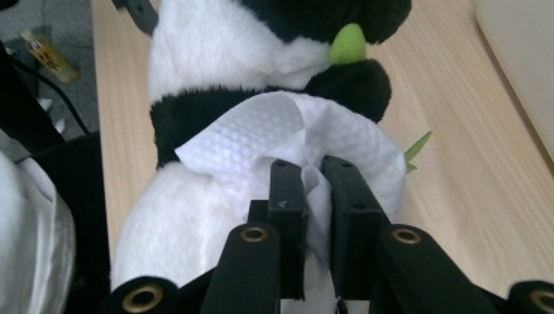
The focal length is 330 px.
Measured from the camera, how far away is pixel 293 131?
4.51 inches

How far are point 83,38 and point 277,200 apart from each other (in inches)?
57.58

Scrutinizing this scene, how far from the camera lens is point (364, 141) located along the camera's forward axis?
121 mm

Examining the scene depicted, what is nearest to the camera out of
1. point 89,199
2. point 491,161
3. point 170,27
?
point 170,27

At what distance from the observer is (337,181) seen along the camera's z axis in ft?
0.299

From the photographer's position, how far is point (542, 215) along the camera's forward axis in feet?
0.755

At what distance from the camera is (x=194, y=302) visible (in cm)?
6.2

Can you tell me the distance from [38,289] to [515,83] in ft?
1.414

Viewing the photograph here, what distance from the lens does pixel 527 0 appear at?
0.236 metres

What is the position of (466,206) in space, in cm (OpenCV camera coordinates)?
(13.8, 3.6, 23.6)

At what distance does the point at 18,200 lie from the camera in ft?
0.980

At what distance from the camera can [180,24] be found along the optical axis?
0.487ft

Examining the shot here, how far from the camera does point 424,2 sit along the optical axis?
0.323 metres

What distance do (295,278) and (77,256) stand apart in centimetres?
33.3

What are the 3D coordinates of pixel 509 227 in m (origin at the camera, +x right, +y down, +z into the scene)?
(0.164, 0.050, 0.228)

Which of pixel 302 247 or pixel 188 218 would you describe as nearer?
pixel 302 247

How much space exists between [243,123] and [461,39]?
0.272 meters

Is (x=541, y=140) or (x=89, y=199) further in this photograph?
(x=89, y=199)

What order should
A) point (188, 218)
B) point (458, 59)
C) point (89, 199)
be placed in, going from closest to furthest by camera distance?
1. point (188, 218)
2. point (458, 59)
3. point (89, 199)

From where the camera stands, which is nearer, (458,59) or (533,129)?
(533,129)

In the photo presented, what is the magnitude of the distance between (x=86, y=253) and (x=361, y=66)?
330 millimetres

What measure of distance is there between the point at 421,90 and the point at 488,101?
0.180 ft

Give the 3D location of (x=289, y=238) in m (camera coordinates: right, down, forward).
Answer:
(0.003, 0.019, 0.076)
